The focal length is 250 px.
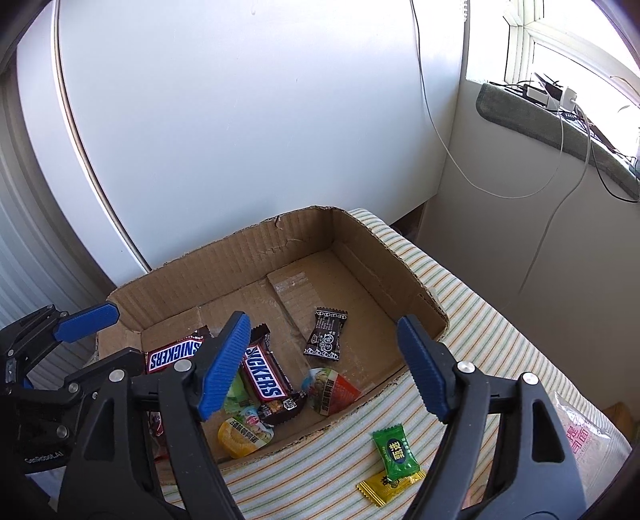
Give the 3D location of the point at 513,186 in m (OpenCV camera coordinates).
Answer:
(0.401, -0.140, 0.385)

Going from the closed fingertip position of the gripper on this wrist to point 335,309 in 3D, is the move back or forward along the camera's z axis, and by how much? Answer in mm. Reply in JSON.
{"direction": "forward", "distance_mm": 86}

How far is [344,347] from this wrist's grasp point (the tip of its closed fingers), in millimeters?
84

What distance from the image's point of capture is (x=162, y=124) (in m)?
0.149

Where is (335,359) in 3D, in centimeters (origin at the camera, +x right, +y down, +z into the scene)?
(1.1, 8.2, 18.0)

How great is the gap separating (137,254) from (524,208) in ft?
2.113

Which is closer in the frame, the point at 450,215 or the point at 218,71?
the point at 218,71

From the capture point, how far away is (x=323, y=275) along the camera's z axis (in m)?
0.251

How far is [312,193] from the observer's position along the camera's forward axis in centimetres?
31.2

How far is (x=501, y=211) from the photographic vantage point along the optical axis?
1.426 feet

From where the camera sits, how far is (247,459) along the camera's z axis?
0.097m

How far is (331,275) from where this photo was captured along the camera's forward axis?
0.824 feet

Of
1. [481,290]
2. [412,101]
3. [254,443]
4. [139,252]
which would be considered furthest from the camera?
[481,290]

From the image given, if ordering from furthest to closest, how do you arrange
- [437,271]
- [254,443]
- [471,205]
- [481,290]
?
1. [481,290]
2. [471,205]
3. [437,271]
4. [254,443]

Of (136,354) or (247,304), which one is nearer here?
(136,354)

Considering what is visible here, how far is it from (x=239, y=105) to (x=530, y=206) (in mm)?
541

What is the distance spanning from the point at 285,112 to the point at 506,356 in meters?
0.329

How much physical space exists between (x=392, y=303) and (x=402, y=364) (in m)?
0.056

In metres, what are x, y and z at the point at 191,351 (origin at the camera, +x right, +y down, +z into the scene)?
(-0.106, 0.080, 0.170)

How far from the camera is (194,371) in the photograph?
0.069 m

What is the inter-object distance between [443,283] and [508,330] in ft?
0.307

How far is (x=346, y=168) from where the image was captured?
0.324 meters

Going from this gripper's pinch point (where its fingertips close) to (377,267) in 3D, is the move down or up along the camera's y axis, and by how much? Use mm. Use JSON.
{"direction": "up", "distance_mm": 25}

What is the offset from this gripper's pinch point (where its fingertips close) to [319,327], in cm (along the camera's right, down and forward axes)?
(-0.3, 2.4, 6.9)

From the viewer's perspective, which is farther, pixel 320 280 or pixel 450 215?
pixel 450 215

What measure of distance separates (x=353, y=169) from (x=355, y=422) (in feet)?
1.008

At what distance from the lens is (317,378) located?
160 mm
